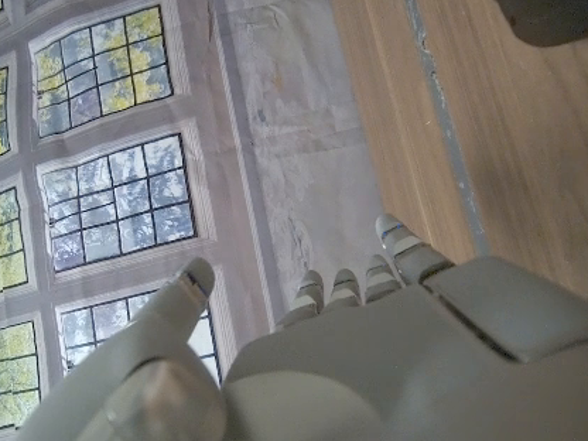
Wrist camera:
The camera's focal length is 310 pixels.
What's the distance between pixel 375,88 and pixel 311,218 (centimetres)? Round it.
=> Approximately 19cm
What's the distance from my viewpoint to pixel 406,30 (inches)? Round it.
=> Approximately 11in
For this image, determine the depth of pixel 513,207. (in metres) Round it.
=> Approximately 0.19m
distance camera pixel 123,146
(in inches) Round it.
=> Approximately 21in
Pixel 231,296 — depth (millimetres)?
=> Approximately 491mm
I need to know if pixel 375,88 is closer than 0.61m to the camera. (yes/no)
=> Yes
